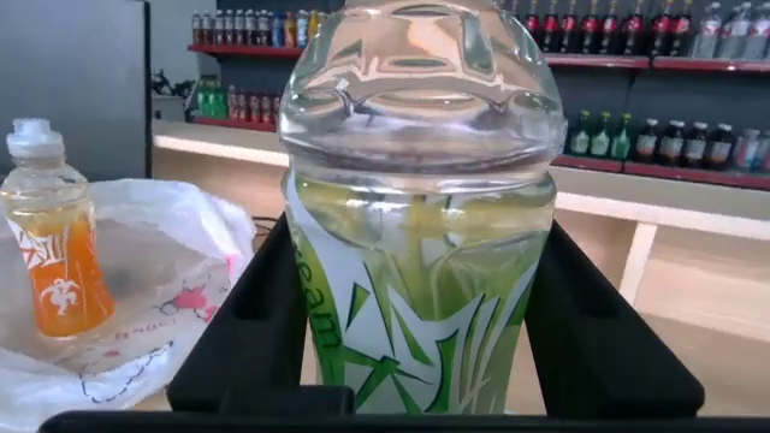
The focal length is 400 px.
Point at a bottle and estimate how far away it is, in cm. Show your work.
Location: (43, 190)
Opposite edges: (25, 119), (81, 331)
Span in the image = √((81 − 25)² + (331 − 119)²) = 219 px
True span ≈ 21.3 cm
Depth = focal length × true span ÷ span in the image = 400 × 21.3 ÷ 219 = 38.9 cm
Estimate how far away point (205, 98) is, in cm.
201.7
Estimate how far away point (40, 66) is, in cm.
62.7
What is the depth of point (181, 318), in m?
0.466
